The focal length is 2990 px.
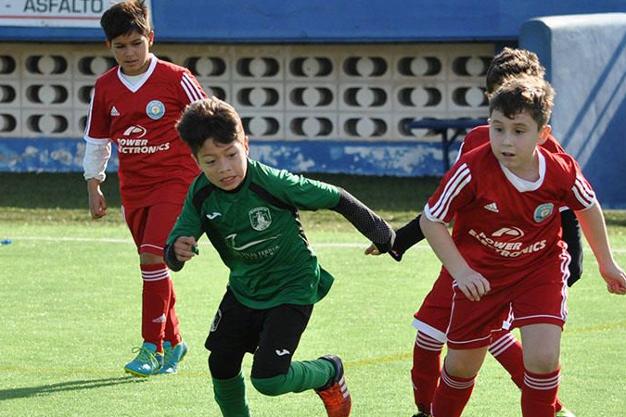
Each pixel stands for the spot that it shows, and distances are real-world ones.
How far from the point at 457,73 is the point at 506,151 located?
2702cm

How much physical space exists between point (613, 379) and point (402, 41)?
2167 cm

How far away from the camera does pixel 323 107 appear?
1502 inches

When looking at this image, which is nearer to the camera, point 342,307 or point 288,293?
point 288,293

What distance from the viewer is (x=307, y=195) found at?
11.5m

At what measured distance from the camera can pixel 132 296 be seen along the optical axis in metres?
20.6

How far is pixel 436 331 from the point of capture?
39.9 ft

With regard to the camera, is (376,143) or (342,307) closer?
(342,307)

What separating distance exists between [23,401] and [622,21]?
63.4ft

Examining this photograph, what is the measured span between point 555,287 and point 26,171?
28695 mm

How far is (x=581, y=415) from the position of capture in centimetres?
1302

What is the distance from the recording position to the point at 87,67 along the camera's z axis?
39.3 meters

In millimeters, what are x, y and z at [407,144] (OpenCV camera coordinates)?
(1176, -802, 37218)

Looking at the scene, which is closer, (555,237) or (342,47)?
(555,237)

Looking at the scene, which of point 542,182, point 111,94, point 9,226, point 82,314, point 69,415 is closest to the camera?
point 542,182

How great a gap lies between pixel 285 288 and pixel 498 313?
1261 millimetres

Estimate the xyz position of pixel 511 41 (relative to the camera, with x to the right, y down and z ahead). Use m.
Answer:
(2.37, -2.00, 35.81)

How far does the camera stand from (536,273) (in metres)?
10.8

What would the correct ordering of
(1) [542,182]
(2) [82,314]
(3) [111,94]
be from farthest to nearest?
(2) [82,314]
(3) [111,94]
(1) [542,182]

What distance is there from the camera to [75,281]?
2203cm

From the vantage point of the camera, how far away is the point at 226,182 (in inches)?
443

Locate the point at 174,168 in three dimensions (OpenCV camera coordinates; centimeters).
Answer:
(-72, -21, 1568)

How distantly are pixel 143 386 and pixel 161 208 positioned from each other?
1.33 m
